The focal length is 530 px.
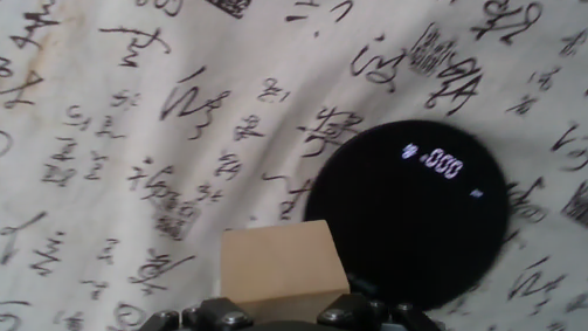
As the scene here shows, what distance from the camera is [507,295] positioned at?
16.24 inches

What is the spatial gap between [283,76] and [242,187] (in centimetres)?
8.1

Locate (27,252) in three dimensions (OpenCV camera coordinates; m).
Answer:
(-0.182, 0.059, 0.365)

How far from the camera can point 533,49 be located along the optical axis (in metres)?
0.346

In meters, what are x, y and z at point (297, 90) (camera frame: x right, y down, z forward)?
(0.002, -0.049, 0.342)

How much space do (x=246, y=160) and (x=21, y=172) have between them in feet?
0.480

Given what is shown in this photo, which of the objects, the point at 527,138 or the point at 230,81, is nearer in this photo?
the point at 230,81

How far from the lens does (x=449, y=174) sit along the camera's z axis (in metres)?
0.353

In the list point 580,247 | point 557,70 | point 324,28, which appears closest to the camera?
point 324,28

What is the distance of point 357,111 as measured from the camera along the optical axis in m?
0.349

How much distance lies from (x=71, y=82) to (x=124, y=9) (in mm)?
57

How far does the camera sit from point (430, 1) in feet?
1.069

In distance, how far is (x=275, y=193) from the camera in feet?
1.204

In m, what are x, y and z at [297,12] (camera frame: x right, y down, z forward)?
(0.002, -0.096, 0.330)

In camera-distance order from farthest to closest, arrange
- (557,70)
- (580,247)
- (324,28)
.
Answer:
(580,247), (557,70), (324,28)

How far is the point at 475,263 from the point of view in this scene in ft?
1.239

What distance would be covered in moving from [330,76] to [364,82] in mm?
22

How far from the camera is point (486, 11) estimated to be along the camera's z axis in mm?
330

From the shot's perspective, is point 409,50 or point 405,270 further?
point 405,270

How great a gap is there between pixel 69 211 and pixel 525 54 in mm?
321

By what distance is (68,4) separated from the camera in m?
0.319

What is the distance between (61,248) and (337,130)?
20.6 cm
